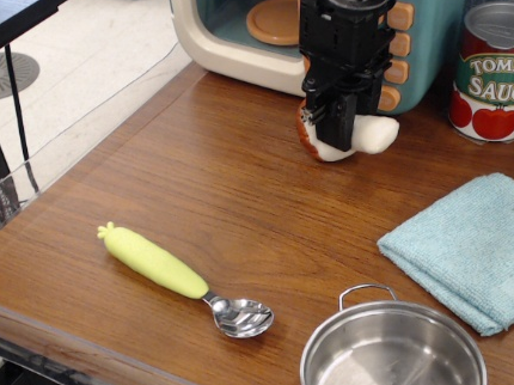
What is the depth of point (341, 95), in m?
0.50
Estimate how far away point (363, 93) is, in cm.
53.2
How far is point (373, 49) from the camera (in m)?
0.50
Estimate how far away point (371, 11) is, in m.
0.46
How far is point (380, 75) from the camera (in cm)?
52.0
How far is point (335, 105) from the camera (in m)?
0.50
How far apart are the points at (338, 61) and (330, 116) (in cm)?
3.8
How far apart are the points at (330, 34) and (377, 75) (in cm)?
5.5
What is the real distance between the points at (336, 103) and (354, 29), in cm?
5.1
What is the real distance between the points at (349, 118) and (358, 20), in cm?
7.0
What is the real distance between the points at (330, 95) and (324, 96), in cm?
0.6
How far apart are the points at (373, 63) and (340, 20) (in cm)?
5.9
